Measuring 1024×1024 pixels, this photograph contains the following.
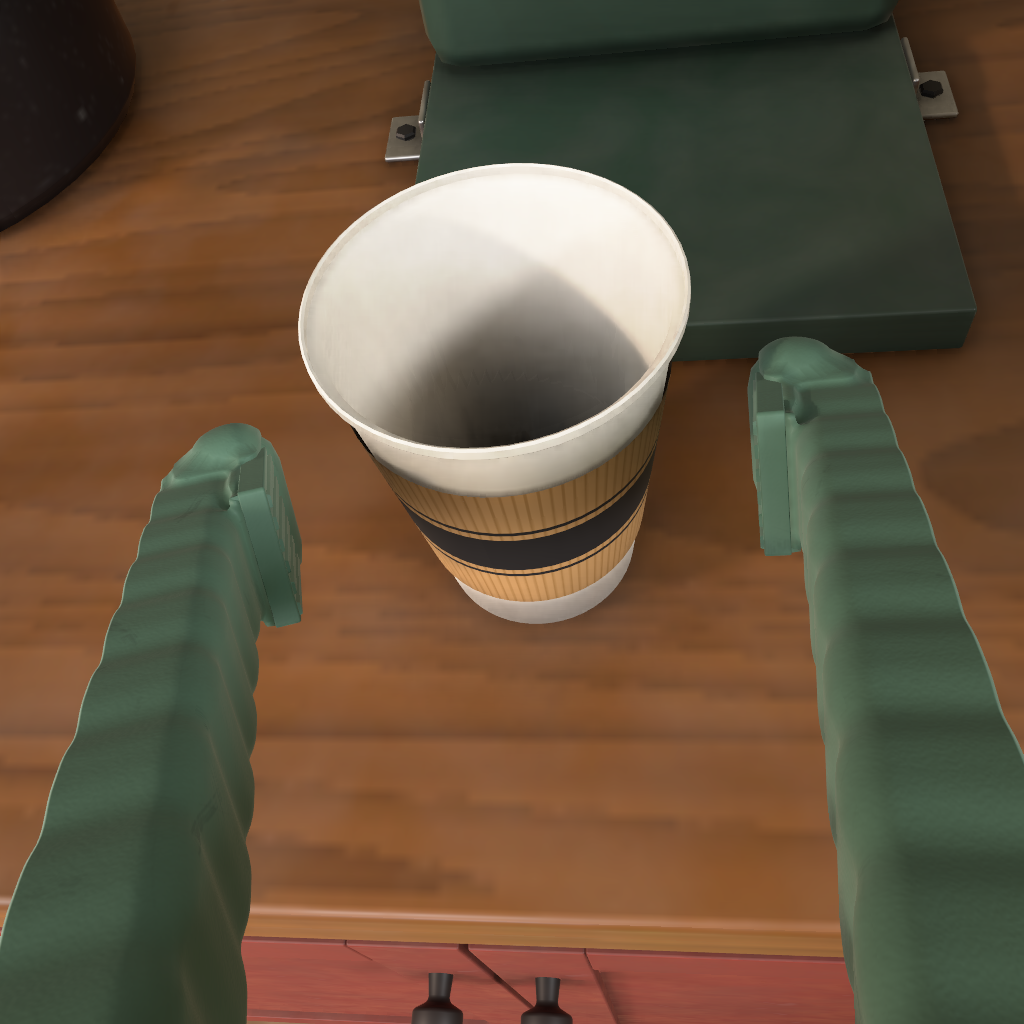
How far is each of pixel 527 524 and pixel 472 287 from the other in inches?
3.04

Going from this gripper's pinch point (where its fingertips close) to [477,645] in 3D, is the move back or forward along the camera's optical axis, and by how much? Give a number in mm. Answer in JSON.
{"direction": "forward", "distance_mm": 60}

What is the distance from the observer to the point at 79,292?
406mm

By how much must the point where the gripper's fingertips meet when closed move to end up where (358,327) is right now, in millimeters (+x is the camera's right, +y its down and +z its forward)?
(-41, -35, 10)

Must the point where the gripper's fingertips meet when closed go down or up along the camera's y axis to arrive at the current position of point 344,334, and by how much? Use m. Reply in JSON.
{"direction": "up", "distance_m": 0.032}

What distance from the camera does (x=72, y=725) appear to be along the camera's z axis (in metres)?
0.296

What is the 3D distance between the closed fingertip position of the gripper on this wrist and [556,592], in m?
0.051

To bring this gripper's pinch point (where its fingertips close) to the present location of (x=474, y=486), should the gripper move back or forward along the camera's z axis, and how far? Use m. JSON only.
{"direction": "back", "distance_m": 0.022}

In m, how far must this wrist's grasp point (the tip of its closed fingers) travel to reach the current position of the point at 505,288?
0.060

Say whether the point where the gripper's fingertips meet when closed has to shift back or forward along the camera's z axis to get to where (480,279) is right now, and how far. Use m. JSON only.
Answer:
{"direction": "forward", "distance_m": 0.030}

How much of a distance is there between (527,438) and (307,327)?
0.108 meters

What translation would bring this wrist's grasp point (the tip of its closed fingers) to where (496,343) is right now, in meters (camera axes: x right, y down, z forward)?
(-0.006, -0.038, 0.048)

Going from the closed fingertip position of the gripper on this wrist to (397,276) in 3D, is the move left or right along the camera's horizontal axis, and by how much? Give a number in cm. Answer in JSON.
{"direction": "left", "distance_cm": 3.1}

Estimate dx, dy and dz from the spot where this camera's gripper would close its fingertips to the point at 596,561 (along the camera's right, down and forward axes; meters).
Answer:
(0.022, 0.026, 0.028)

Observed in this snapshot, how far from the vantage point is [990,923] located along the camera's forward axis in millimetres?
75

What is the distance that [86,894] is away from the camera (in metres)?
0.094

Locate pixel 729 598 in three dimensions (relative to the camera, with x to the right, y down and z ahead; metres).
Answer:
(0.067, 0.027, 0.290)

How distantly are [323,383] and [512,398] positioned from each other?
0.097 meters

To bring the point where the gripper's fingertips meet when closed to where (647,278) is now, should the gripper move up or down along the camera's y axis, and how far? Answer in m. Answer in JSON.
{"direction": "up", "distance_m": 0.046}

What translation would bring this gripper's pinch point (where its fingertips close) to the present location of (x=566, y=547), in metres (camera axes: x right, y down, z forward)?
(0.013, 0.021, 0.010)
